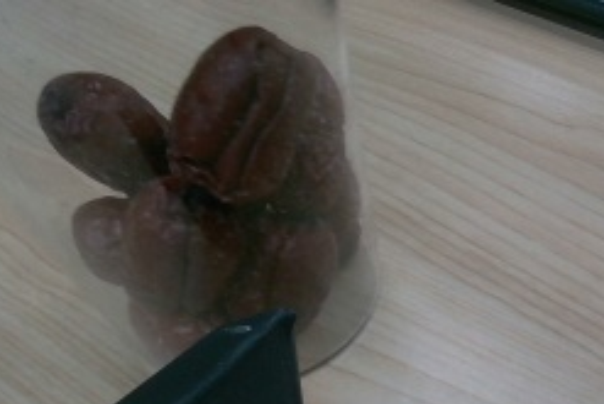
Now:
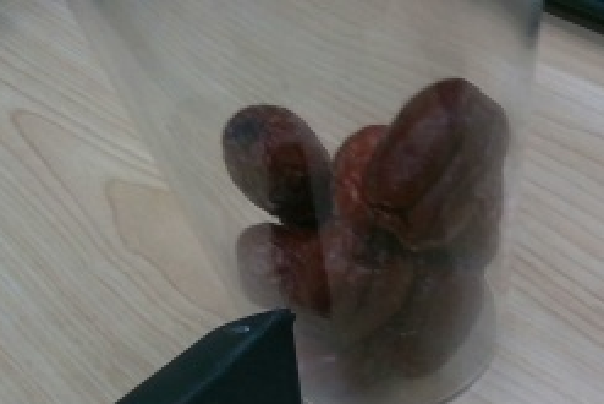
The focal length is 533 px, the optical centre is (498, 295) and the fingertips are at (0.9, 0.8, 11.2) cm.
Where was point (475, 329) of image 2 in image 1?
[339, 274]
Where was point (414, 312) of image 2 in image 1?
[260, 268]
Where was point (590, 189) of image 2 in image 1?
[470, 144]
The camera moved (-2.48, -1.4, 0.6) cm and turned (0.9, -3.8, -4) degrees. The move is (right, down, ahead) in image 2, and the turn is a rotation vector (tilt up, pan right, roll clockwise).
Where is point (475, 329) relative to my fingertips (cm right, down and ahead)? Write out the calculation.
Same point in image 1: (339, 274)
Lens distortion: small
With the camera's turn undone = (339, 274) rotated by (-0.9, 3.8, 4) degrees = (378, 273)
Parallax in x = 378 - 475 = -97 px
Pixels from centre = 378 - 498 = -120 px
Depth = (focal length * move right - pixels from centre * move ahead) / parallax = (533 * (-2.48) - (-120) * 0.6) / (-97) = (-1321.84 - (-72)) / (-97) = -1249.84 / (-97) = 12.9 cm
Right of the camera = (x - centre x) * depth / focal length = (475 - 498) * 12.9 / 533 = -0.6 cm
Down from the camera = (y - centre y) * depth / focal length = (329 - 295) * 12.9 / 533 = 0.8 cm
From the fingertips = (right, down, depth) - fingertips = (-0.6, 0.8, 12.9) - (0.9, 0.8, 11.2) = (-1.5, 0.0, 1.7) cm
Between the fingers? no
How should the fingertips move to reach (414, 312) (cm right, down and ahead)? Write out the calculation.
Same point in image 1: (260, 268)
Lens distortion: small
With the camera's turn undone = (260, 268) rotated by (-0.9, 3.8, 4) degrees = (303, 262)
Parallax in x = 303 - 414 = -111 px
Pixels from centre = 303 - 498 = -195 px
Depth = (focal length * move right - pixels from centre * move ahead) / parallax = (533 * (-2.48) - (-195) * 0.6) / (-111) = (-1321.84 - (-117)) / (-111) = -1204.84 / (-111) = 10.9 cm
Right of the camera = (x - centre x) * depth / focal length = (414 - 498) * 10.9 / 533 = -1.7 cm
Down from the camera = (y - centre y) * depth / focal length = (312 - 295) * 10.9 / 533 = 0.3 cm
From the fingertips = (right, down, depth) - fingertips = (-1.7, 0.3, 10.9) - (0.9, 0.8, 11.2) = (-2.6, -0.5, -0.3) cm
Between the fingers? maybe
